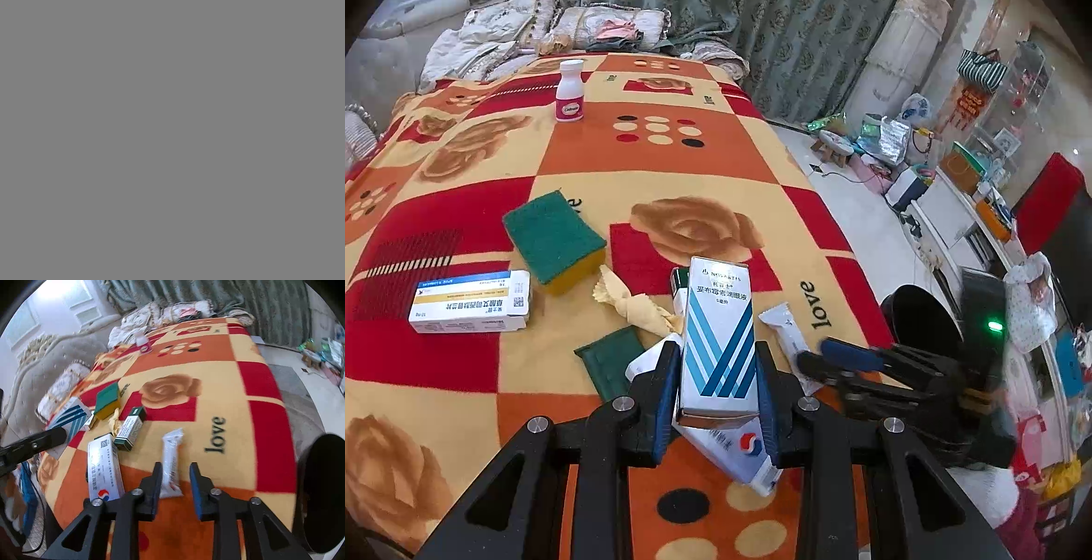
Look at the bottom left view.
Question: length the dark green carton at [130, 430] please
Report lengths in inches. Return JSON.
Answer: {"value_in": 3.1}

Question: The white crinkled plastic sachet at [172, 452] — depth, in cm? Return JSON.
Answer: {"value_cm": 14.9}

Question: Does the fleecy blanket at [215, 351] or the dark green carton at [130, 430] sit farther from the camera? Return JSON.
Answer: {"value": "fleecy blanket"}

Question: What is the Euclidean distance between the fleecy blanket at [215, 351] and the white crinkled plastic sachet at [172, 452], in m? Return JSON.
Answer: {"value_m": 0.307}

